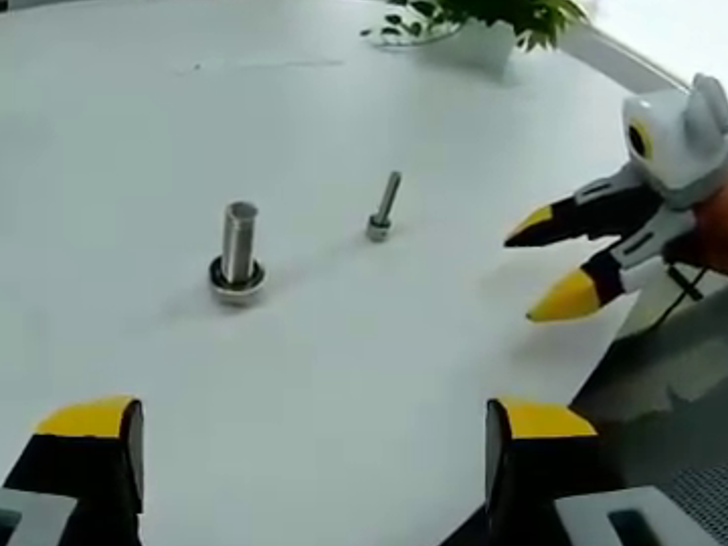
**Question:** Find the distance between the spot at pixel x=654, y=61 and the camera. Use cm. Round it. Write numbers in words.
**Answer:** One hundred eighty-eight centimetres.

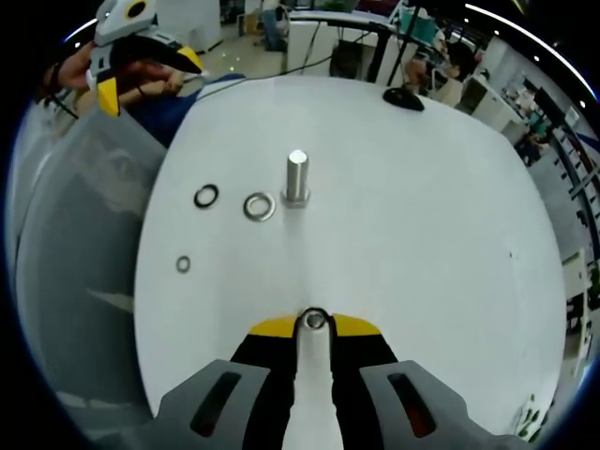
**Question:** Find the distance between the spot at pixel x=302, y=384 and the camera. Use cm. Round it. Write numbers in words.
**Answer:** Fourteen centimetres.

